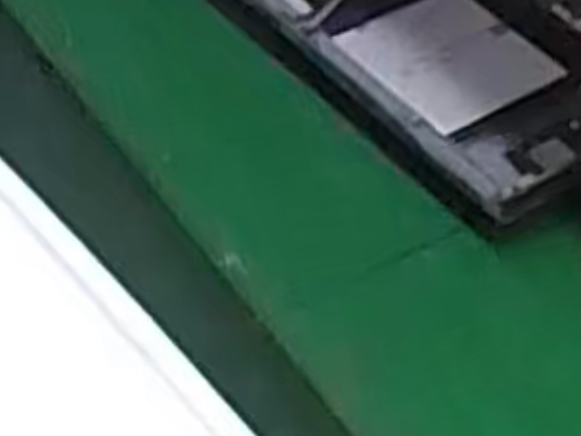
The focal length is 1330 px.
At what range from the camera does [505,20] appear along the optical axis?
57.4cm

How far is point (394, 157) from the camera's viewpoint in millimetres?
537

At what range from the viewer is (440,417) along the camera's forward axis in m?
0.455

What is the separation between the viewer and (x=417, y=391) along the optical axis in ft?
1.515

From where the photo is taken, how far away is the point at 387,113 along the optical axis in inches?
21.08

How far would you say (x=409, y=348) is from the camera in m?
0.477

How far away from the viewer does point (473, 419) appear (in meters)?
0.454

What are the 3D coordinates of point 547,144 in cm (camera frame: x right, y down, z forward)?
(10.2, -2.9, 51.9)

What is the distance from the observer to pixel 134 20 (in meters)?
0.586

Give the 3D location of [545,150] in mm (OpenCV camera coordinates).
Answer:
(100, -27, 516)
